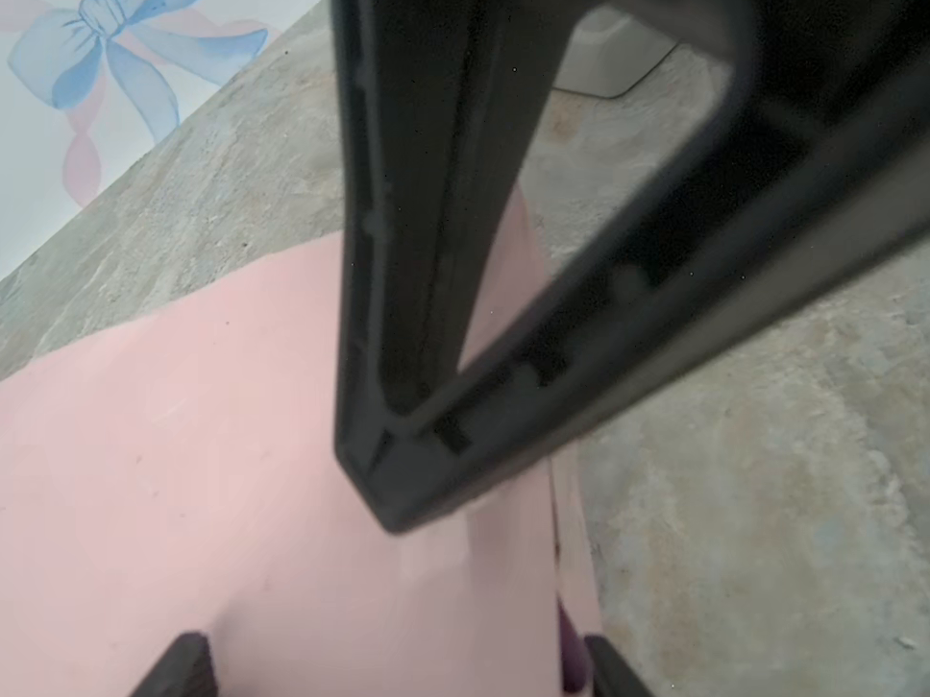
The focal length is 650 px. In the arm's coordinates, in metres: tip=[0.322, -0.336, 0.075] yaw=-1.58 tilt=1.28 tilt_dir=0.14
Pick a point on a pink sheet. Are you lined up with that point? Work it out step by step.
Pink sheet: at (128, 501)
Spot straight below the gripper: (401, 658)
Gap right in the image ≈ -0.050 m
Gap up in the image ≈ 0.029 m
Image right, in the arm's axes = (cos(yaw), sin(yaw)) = (cos(-1.58), sin(-1.58)) = (-0.009, -1.000)
Image up, in the arm's axes = (-sin(yaw), cos(yaw)) = (1.000, -0.009)
Move = gap right * image right + gap up * image up = -0.050 * (-0.009, -1.000) + 0.029 * (1.000, -0.009) = (0.029, 0.050) m
New position = tip + move = (0.322, -0.336) + (0.029, 0.050) = (0.351, -0.286) m
Distance to move = sqrt(0.029^2 + 0.050^2) = 0.058 m
Lined up (within 0.02 m)? 0.058 >= 0.02, so no
